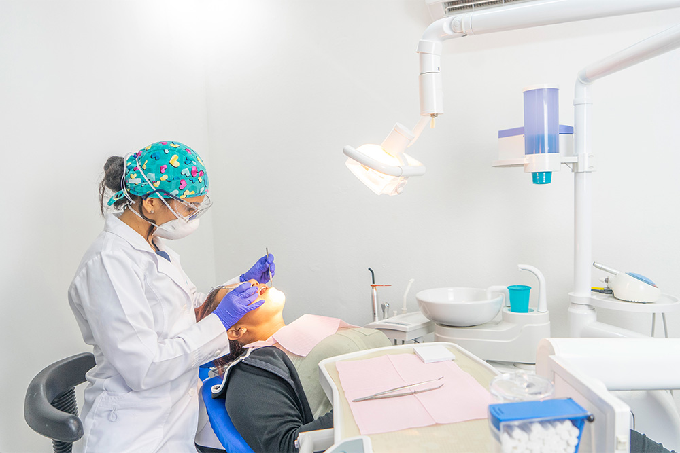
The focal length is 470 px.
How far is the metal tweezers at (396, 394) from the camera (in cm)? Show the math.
Edges: (352, 400), (442, 379)
True size across the view ≈ 20.8 cm
Apparent size = √((442 - 352)² + (400 - 379)²) = 92 px
Distance = focal length · true size / apparent size = 470 · 20.8 / 92 = 106.3 cm
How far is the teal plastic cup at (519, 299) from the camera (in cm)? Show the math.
Edges: (519, 284), (519, 313)
True size across the view ≈ 10.2 cm
Apparent size = 313 - 284 = 29 px
Distance = focal length · true size / apparent size = 470 · 10.2 / 29 = 165.3 cm
